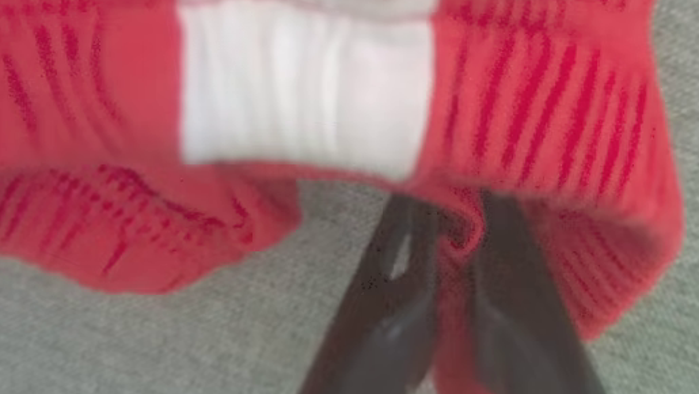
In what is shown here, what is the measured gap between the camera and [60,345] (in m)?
0.129

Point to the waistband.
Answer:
(542, 91)

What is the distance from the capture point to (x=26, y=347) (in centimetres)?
13.1

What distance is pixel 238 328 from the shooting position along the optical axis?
121 mm

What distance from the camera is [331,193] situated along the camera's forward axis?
11.2cm
